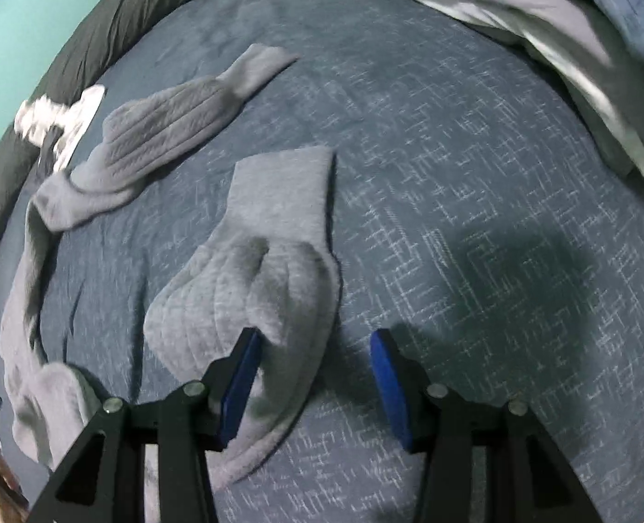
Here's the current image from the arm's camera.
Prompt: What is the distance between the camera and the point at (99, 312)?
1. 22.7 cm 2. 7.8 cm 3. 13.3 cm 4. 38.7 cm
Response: 1. 22.7 cm

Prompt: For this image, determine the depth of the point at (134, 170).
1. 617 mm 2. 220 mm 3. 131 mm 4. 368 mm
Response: 2. 220 mm

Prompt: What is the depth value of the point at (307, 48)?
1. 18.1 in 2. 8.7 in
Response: 2. 8.7 in

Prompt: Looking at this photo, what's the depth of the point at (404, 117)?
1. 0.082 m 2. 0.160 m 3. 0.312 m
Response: 2. 0.160 m

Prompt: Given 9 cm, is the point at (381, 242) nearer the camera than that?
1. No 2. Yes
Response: 1. No

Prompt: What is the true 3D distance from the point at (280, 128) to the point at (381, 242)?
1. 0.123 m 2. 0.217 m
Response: 1. 0.123 m

